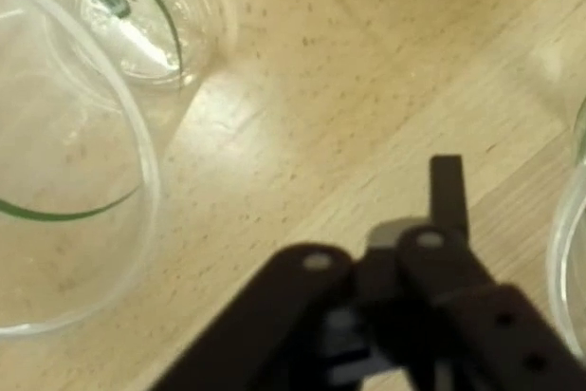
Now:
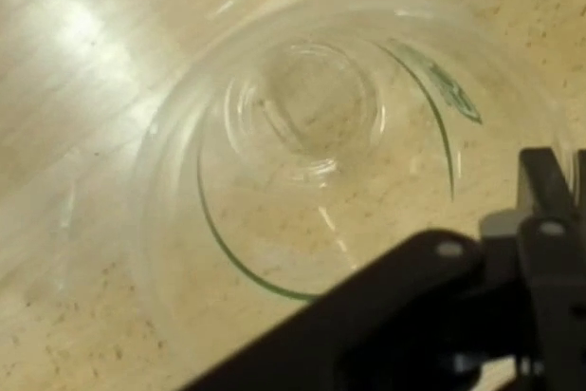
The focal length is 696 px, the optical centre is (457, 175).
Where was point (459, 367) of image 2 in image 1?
on the gripper
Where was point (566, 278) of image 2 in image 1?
on the gripper
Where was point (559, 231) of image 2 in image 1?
on the gripper
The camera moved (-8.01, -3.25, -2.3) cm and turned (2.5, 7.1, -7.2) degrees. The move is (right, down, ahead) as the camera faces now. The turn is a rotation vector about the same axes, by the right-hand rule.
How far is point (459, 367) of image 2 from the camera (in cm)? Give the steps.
Match in image 1: it moves with the camera, so can't triangulate
Depth ≈ 12.5 cm
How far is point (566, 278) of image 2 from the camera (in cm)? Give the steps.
Match in image 1: it moves with the camera, so can't triangulate
Depth ≈ 10.5 cm
